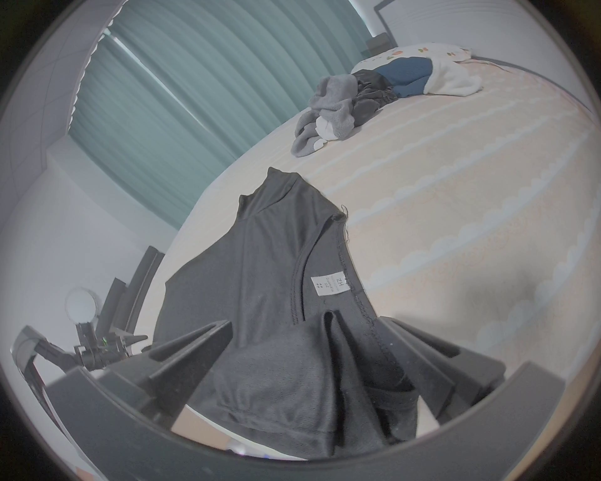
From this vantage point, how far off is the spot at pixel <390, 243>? ~13.9 cm
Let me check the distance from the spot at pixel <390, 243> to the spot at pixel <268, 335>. ~15.1 cm
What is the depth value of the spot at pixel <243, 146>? ~142.8 cm
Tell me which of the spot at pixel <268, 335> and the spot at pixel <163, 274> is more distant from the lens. the spot at pixel <163, 274>
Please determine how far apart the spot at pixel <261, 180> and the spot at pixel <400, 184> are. ~38.1 cm
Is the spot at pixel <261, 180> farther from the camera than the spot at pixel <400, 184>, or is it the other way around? the spot at pixel <261, 180>
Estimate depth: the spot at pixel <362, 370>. ~9.0 cm
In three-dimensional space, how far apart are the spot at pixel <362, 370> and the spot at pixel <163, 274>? ~91.6 cm
